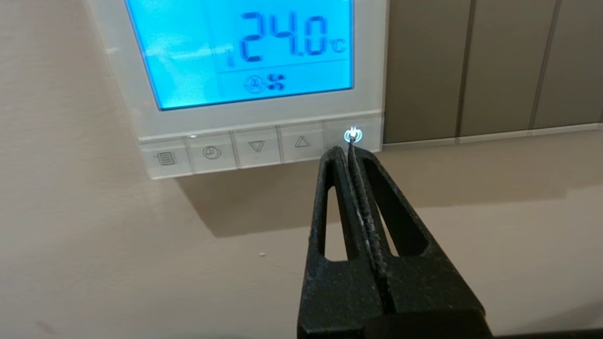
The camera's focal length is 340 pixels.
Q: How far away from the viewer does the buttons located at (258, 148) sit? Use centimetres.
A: Approx. 11.9 cm
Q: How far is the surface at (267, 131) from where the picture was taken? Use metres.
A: Approx. 0.116 m
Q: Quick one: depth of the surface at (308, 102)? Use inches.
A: Approx. 4.5 in
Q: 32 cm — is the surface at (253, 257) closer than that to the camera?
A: Yes
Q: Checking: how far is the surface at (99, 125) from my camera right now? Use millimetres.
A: Approx. 125 mm
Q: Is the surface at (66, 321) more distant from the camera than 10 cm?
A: Yes
